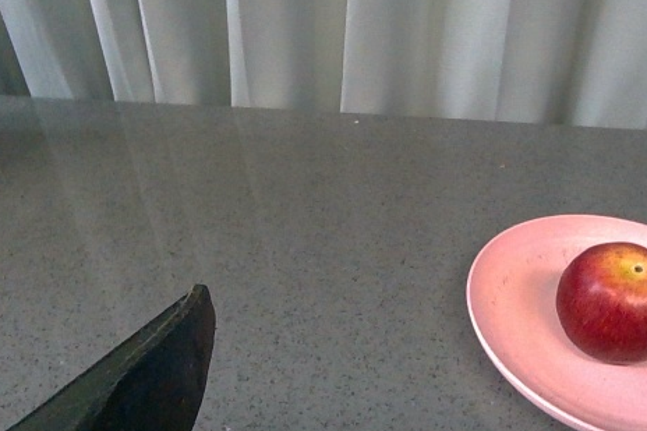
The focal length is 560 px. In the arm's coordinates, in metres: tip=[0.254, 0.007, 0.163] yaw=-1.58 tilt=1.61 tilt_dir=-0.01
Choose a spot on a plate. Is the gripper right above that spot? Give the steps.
Plate: pixel (600, 403)
Going straight down, the gripper lands: below the image
Error right in the image ≈ 0.138 m
Error up in the image ≈ 0.172 m
Image right, in the arm's axes = (cos(yaw), sin(yaw)) = (cos(-1.58), sin(-1.58)) = (-0.009, -1.000)
Image up, in the arm's axes = (-sin(yaw), cos(yaw)) = (1.000, -0.009)
Move = error right · image right + error up · image up = 0.138 · (-0.009, -1.000) + 0.172 · (1.000, -0.009) = (0.171, -0.140) m
Goal = tip + move = (0.254, 0.007) + (0.171, -0.140) = (0.425, -0.133) m
Distance to move = √(0.171² + (-0.140)²) = 0.221 m
Lined up (within 0.02 m)? 0.221 ≥ 0.02, so no
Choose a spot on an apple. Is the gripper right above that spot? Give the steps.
Apple: pixel (615, 285)
Going straight down, the gripper lands: below the image
Error right in the image ≈ 0.145 m
Error up in the image ≈ 0.205 m
Image right, in the arm's axes = (cos(yaw), sin(yaw)) = (cos(-1.58), sin(-1.58)) = (-0.009, -1.000)
Image up, in the arm's axes = (-sin(yaw), cos(yaw)) = (1.000, -0.009)
Move = error right · image right + error up · image up = 0.145 · (-0.009, -1.000) + 0.205 · (1.000, -0.009) = (0.204, -0.147) m
Goal = tip + move = (0.254, 0.007) + (0.204, -0.147) = (0.458, -0.140) m
Distance to move = √(0.204² + (-0.147)²) = 0.251 m
Lined up (within 0.02 m)? 0.251 ≥ 0.02, so no
